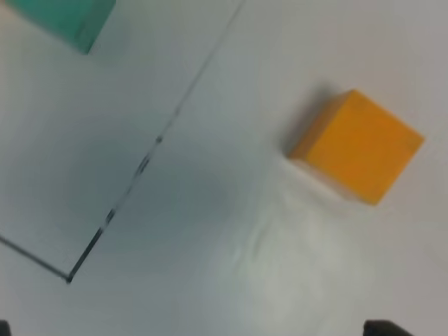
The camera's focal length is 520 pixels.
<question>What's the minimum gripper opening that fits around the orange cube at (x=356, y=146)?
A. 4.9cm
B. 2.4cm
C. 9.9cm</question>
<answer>A</answer>
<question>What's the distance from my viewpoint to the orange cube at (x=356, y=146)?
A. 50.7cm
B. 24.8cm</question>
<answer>B</answer>
